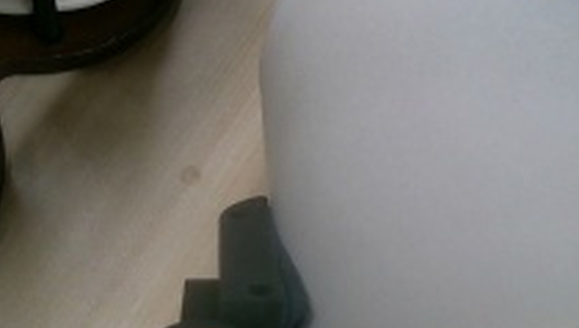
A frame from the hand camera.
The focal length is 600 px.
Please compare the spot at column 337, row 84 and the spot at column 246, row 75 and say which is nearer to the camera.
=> The nearer one is the spot at column 337, row 84.
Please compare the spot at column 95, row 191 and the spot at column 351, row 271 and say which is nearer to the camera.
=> The nearer one is the spot at column 351, row 271.
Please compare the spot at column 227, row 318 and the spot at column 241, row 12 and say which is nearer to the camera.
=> The nearer one is the spot at column 227, row 318.
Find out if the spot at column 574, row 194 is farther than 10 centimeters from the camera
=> No.
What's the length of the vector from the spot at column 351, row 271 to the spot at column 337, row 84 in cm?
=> Around 3.3 centimeters, point to point.
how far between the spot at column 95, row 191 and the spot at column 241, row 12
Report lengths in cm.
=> Close to 8.1 centimeters.
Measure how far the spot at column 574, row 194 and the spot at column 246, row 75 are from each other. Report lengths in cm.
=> It comes to 14.7 centimeters.
